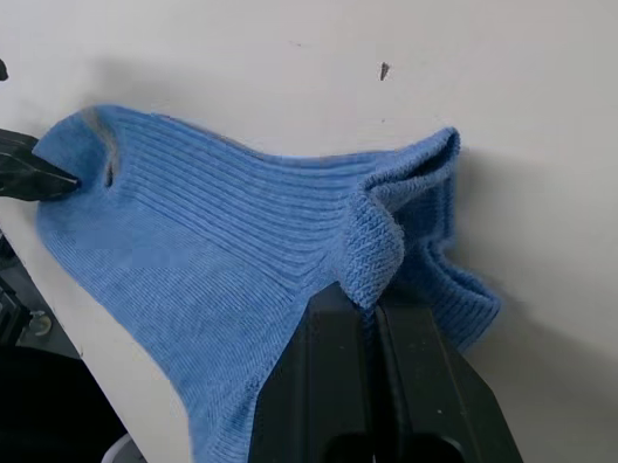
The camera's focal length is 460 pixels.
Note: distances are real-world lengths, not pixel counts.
**If I drew a straight line from point (320, 88) to point (100, 237), how long would it be?**
Approx. 4.6 inches.

**If I drew a straight line from point (413, 331) to point (254, 227), how long would it be?**
Approx. 3.6 inches.

**If I drew a straight line from point (487, 165) to point (117, 242), how long would it be?**
Approx. 5.9 inches.

